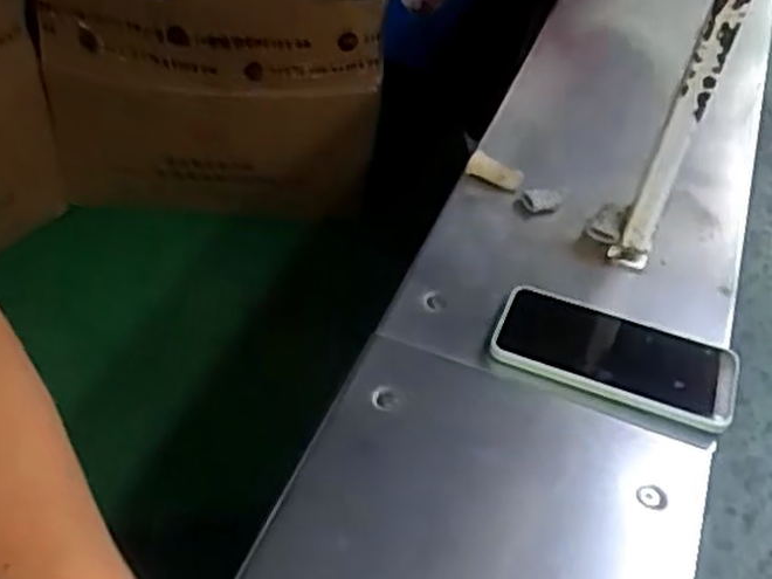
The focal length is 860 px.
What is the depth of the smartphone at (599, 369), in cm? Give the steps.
Opposite edges: (495, 321), (735, 399)
True size across the line of sight ≈ 17.8 cm
Apparent size = √((735 - 495)² + (399 - 321)²) = 252 px
Distance from the camera = focal length × true size / apparent size = 860 × 17.8 / 252 = 60.7 cm
